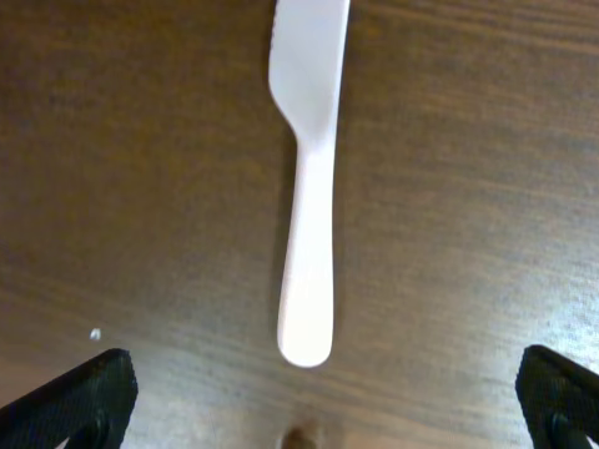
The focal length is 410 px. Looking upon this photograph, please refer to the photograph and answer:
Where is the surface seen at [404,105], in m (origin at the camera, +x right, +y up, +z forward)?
(0.034, 0.038, 0.127)

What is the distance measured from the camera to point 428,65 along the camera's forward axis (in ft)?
0.398

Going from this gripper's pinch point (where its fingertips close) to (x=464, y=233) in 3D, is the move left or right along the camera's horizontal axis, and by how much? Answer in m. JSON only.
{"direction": "right", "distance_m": 0.053}

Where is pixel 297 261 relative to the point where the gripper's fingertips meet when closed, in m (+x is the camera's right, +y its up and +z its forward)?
(-0.007, 0.020, 0.057)

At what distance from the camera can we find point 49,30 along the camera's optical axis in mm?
137

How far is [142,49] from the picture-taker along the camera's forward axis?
134mm

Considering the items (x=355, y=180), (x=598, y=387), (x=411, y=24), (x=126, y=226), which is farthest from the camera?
(x=126, y=226)

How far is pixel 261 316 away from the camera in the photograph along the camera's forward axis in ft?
0.557

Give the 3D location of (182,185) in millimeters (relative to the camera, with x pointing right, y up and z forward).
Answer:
(-42, 14, 151)

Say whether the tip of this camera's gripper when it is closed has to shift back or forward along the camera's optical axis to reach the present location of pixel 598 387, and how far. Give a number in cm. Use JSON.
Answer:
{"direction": "back", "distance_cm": 2.8}

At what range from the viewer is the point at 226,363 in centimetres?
18.4

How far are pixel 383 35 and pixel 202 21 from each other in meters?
0.056

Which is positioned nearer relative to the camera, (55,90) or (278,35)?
(278,35)

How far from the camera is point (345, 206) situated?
5.67 inches

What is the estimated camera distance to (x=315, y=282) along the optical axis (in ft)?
0.507

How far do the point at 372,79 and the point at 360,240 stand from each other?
56mm

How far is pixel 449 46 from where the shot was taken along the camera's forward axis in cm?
11.8

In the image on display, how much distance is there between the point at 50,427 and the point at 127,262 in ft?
0.340

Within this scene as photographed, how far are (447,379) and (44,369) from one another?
189mm

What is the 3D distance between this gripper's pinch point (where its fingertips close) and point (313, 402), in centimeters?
10.2

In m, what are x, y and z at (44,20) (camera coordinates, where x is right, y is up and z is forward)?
(-0.082, 0.065, 0.136)

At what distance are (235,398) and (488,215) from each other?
0.458 ft

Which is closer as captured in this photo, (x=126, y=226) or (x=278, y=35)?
(x=278, y=35)

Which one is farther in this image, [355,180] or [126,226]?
[126,226]

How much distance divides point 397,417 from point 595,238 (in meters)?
0.113

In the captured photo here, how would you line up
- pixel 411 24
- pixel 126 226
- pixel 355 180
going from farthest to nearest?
pixel 126 226 → pixel 355 180 → pixel 411 24

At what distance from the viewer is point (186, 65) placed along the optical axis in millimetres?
134
